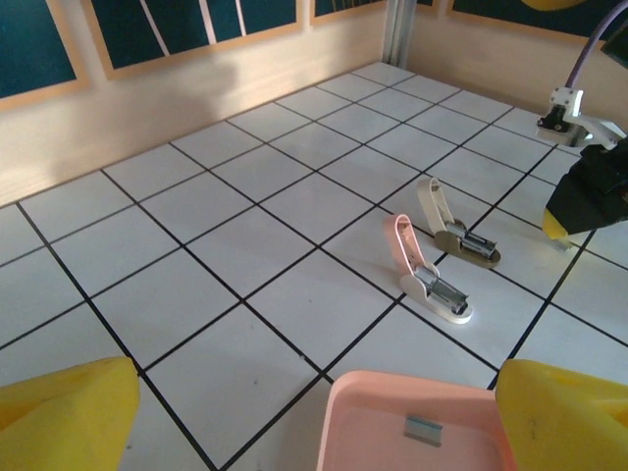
Query: please estimate depth for pixel (547, 362)
Report lengths in cm. Tell me briefly.
Result: The camera is separated from pixel (547, 362) by 31.3cm.
Query: Depth to pixel (417, 156), please. Report lengths in cm. Tell me briefly.
Result: The z-distance from the camera to pixel (417, 156) is 54.1cm.
Query: delta depth pixel (21, 235) vs pixel (180, 343)? Report lengths in cm. Tell me briefly.
Result: The depth of pixel (21, 235) exceeds that of pixel (180, 343) by 8.9cm.
Query: Estimate how far from the lens pixel (43, 322) is. Report lengths in cm. Tell me briefly.
Result: Pixel (43, 322) sits 33.2cm from the camera.
Query: How much distance separates the camera from pixel (456, 423)? Report lengths in cm. Tell me briefly.
Result: Along the camera's viewing axis, pixel (456, 423) is 27.1cm out.
